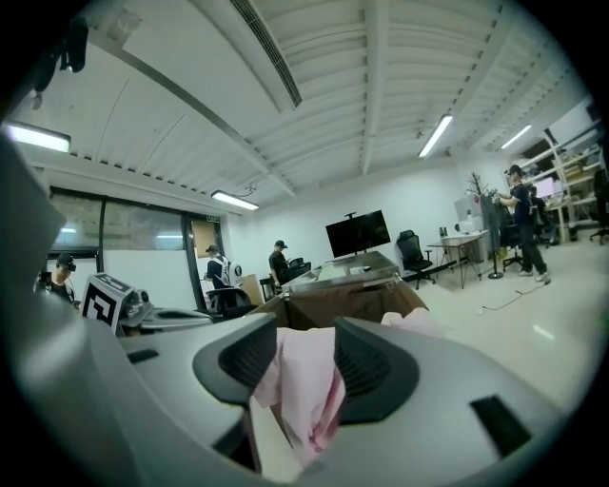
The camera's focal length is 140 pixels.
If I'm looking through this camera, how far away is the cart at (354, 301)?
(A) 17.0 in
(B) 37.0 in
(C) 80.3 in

A

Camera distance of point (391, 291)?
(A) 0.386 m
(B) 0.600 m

A

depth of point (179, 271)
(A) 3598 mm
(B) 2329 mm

B

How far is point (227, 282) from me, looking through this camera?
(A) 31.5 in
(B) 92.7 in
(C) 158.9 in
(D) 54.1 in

B

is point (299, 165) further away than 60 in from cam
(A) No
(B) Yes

B

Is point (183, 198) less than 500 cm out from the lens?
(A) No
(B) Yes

B

